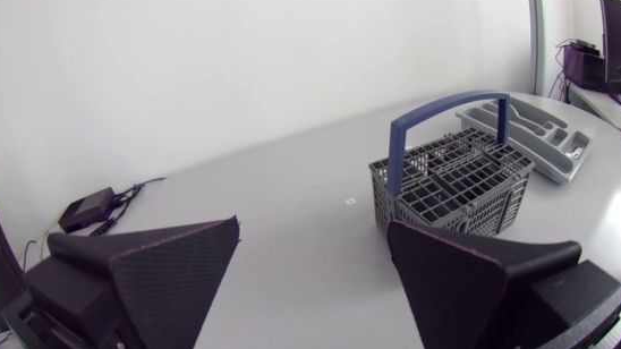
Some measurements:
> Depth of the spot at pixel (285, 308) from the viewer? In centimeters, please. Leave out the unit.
31.9
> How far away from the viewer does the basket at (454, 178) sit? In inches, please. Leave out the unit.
11.3
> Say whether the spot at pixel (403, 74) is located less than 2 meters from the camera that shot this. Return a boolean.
true
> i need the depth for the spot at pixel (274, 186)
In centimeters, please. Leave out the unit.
58.3
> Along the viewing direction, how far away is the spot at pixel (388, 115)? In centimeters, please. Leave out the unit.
79.6
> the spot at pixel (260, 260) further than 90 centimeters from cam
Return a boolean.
false
